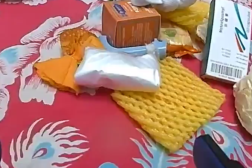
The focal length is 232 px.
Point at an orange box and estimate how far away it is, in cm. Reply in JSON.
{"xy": [130, 23], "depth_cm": 21.9}
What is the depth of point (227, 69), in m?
0.212
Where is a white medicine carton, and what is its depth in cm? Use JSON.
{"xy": [228, 42], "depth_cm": 21.5}
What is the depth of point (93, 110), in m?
0.199
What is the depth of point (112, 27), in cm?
22.9
